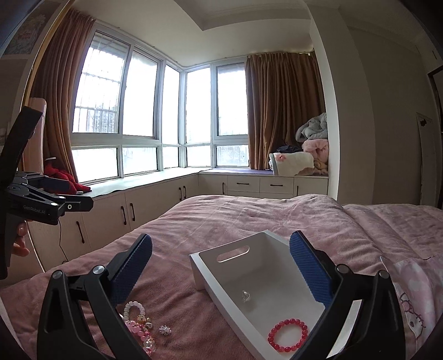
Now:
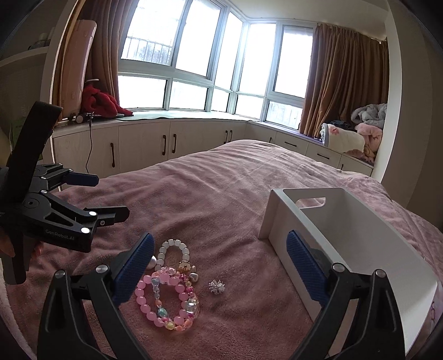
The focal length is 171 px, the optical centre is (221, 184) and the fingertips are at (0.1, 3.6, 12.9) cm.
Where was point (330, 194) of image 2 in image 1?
[253, 240]
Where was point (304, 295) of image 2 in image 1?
[236, 329]
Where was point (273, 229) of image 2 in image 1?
[203, 283]
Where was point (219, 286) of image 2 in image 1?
[166, 329]
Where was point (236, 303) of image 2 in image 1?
[180, 339]
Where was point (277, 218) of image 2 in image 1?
[200, 277]
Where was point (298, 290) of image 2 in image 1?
[230, 325]
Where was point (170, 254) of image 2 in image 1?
[132, 311]
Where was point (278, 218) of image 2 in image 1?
[200, 277]
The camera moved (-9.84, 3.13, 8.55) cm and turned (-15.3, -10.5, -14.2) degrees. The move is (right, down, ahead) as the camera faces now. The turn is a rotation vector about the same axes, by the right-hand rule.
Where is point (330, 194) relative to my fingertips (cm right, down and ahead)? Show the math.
Match in image 1: (253, 240)
Lens distortion: too large to triangulate
Estimated depth ~ 27.8 cm
Right of the camera ~ 20.8 cm
Down from the camera ~ 2.0 cm
Offset = (right, down, depth) - fingertips = (20.8, 2.0, 27.8) - (0.1, 3.6, 12.9) = (20.7, -1.6, 14.9) cm
Would the fingertips close on that exact spot? no
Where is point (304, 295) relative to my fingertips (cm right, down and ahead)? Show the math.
Match in image 1: (236, 329)
Lens distortion: too large to triangulate
Estimated depth ~ 16.6 cm
Right of the camera ~ 10.8 cm
Down from the camera ~ 14.3 cm
Offset = (right, down, depth) - fingertips = (10.8, 14.3, 16.6) - (0.1, 3.6, 12.9) = (10.7, 10.7, 3.7) cm
Would the fingertips close on that exact spot? no
